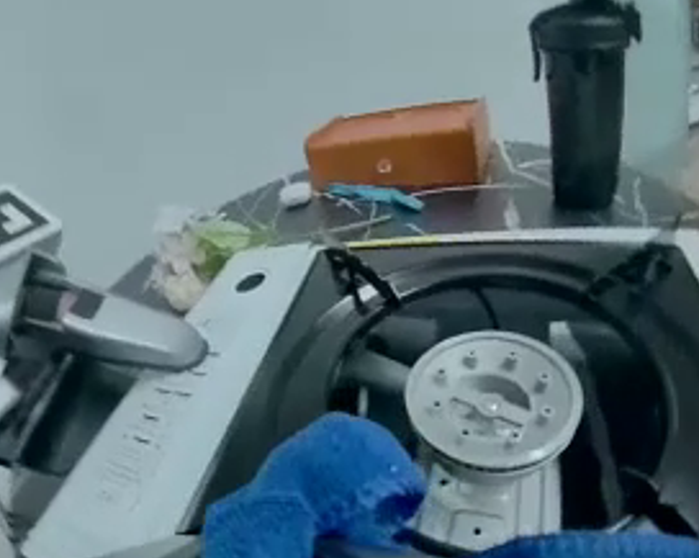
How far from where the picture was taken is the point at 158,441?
0.164 meters

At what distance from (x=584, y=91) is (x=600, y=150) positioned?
2.35 inches

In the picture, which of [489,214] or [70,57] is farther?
[70,57]

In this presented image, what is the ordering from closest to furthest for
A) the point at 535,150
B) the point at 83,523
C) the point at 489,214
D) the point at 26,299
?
the point at 83,523, the point at 26,299, the point at 489,214, the point at 535,150

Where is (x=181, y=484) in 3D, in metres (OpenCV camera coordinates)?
(-0.073, 0.091, 0.145)

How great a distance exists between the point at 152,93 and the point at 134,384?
91.2 centimetres

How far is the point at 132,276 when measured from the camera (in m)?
0.566

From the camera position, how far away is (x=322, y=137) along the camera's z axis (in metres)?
0.606

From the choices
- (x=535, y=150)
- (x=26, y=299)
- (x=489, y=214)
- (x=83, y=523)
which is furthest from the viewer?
(x=535, y=150)

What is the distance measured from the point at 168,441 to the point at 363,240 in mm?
335

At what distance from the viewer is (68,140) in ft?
2.578

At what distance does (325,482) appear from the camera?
0.311 ft

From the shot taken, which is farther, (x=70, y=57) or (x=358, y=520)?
(x=70, y=57)

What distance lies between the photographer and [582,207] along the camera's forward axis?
40.9 centimetres

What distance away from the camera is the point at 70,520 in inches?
5.11

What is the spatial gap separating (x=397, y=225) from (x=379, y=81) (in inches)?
32.60

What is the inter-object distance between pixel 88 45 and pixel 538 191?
96.7cm

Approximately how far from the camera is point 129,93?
0.828 meters

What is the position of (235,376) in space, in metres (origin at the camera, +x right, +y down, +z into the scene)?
(-0.058, 0.050, 0.189)

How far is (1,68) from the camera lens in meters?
0.650

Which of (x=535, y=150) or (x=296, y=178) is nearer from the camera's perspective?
(x=535, y=150)

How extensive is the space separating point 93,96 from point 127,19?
201 mm

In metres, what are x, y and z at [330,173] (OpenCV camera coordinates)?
(-0.026, -0.159, 0.592)
